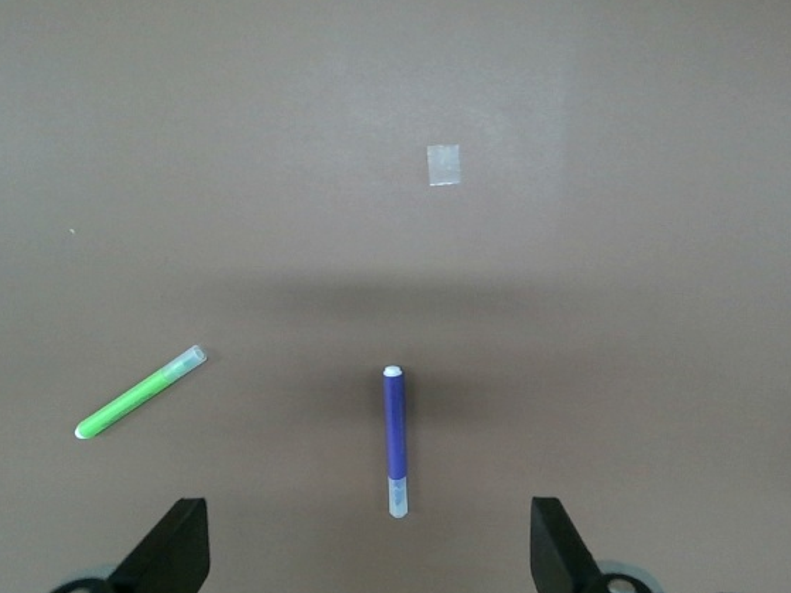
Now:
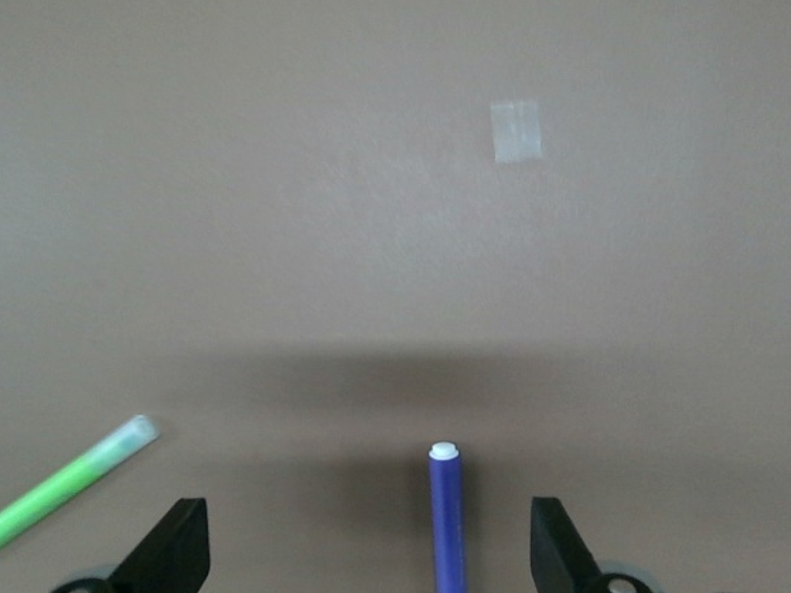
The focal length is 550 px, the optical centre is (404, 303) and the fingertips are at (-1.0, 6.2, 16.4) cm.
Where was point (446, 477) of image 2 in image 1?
[393, 388]
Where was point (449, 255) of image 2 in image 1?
[397, 244]
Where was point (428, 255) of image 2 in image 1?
[383, 244]
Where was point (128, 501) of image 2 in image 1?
[189, 400]
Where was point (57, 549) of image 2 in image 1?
[144, 431]
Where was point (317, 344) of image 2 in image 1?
[312, 299]
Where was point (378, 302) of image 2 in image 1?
[351, 272]
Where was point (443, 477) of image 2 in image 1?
[391, 389]
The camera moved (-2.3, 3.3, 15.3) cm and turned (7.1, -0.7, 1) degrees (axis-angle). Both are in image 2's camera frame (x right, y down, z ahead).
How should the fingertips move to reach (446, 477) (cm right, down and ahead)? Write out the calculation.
Match in image 1: (393, 388)
Lens distortion: small
Without the rotation = (393, 388) rotated by (-7.1, 0.7, -1) degrees = (402, 460)
Shift in x = 402 - 446 = -44 px
Pixels from centre = 402 - 404 = -2 px
Depth = (focal length * move right - pixels from centre * move ahead) / shift = (550 * (-2.3) - (-2) * 15.3) / (-44) = (-1265 - (-30.6)) / (-44) = -1234.4 / (-44) = 28.1 cm
Right of the camera = (x - centre x) * depth / focal length = (446 - 404) * 28.1 / 550 = 2.1 cm
Down from the camera = (y - centre y) * depth / focal length = (477 - 303) * 28.1 / 550 = 8.9 cm
Offset = (right, down, depth) - fingertips = (2.1, 8.9, 28.1) - (-1.0, 6.2, 16.4) = (3.1, 2.7, 11.7) cm
Is that point where the fingertips would close? no
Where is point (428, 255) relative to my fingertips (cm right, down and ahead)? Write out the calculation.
Match in image 1: (383, 244)
Lens distortion: small
Without the rotation = (383, 244) rotated by (-7.1, 0.7, -1) degrees = (389, 313)
Shift in y = 313 - 255 = 58 px
Pixels from centre = 313 - 303 = 10 px
Depth = (focal length * move down - pixels from centre * move ahead) / shift = (550 * 3.3 - 10 * 15.3) / 58 = (1815 - 153) / 58 = 1662 / 58 = 28.7 cm
Right of the camera = (x - centre x) * depth / focal length = (428 - 404) * 28.7 / 550 = 1.3 cm
Down from the camera = (y - centre y) * depth / focal length = (255 - 303) * 28.7 / 550 = -2.5 cm
Offset = (right, down, depth) - fingertips = (1.3, -2.5, 28.7) - (-1.0, 6.2, 16.4) = (2.3, -8.7, 12.3) cm
Is that point where the fingertips would close? no
